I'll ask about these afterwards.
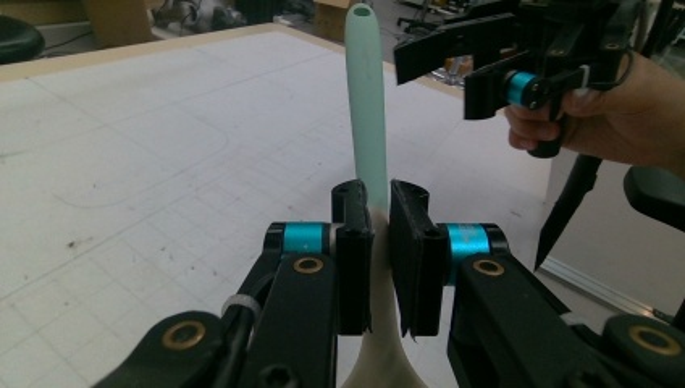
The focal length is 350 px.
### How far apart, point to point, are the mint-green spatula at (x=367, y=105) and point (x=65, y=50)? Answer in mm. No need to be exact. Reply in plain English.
roughly 2368 mm

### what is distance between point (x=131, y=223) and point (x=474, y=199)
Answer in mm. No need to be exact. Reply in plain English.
My estimate is 283 mm.

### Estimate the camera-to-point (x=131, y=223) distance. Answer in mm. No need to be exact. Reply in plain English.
Depth: 236 mm.

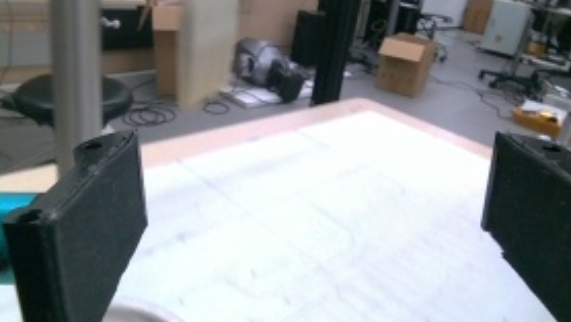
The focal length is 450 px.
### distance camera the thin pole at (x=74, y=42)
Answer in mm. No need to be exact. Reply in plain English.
Around 171 mm.

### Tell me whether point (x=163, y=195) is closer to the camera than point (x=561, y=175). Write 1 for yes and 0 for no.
0

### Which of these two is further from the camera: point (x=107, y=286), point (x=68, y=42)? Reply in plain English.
Point (x=68, y=42) is deeper.

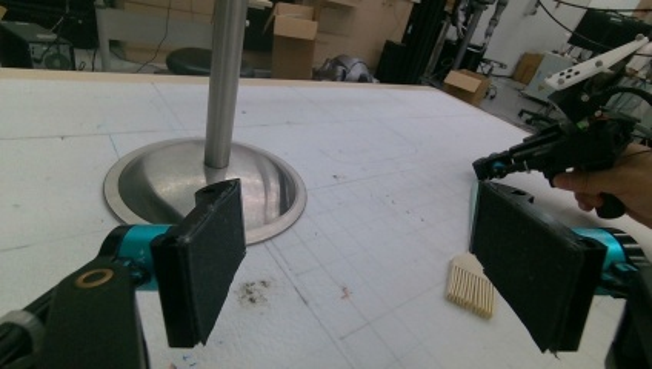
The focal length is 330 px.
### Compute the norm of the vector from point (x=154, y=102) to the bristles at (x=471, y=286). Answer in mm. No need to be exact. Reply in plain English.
Estimated: 361 mm.

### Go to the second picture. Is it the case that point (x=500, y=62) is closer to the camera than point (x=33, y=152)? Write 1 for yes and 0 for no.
0

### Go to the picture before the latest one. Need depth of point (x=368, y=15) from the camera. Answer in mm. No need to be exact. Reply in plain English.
Roughly 3967 mm from the viewpoint.

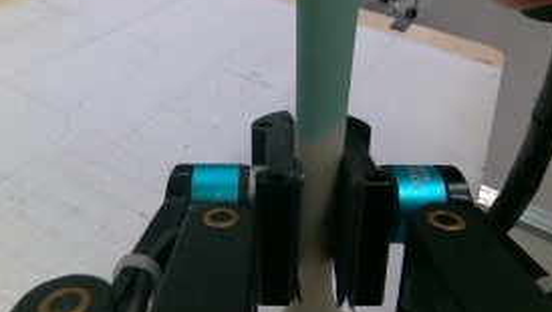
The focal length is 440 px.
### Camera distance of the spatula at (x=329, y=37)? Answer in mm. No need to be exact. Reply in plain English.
Approximately 76 mm.

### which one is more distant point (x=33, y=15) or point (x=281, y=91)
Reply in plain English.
It would be point (x=33, y=15).

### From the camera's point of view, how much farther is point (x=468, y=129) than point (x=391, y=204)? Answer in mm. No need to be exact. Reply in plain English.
Something like 297 mm.

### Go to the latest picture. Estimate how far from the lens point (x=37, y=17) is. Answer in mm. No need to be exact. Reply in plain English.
Estimated at 446 mm.

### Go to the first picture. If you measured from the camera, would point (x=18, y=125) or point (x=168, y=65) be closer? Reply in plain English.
I'd say point (x=18, y=125).

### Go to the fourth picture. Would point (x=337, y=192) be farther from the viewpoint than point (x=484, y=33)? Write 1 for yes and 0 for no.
0

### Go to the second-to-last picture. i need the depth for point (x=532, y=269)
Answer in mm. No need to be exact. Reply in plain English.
75 mm or so.

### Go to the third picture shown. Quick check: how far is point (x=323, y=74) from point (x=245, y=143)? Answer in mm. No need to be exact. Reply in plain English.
2493 mm

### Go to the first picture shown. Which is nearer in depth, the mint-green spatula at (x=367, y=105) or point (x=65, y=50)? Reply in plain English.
The mint-green spatula at (x=367, y=105) is nearer the lens.

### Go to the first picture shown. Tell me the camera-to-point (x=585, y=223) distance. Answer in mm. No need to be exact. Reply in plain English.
Roughly 1437 mm.

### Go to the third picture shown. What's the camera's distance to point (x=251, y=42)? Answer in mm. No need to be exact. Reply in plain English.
I'd estimate 2531 mm.

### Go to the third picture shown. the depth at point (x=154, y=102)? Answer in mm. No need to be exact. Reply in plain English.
That's 368 mm.

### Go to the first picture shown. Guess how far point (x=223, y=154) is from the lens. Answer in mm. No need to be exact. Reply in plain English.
Roughly 316 mm from the viewpoint.

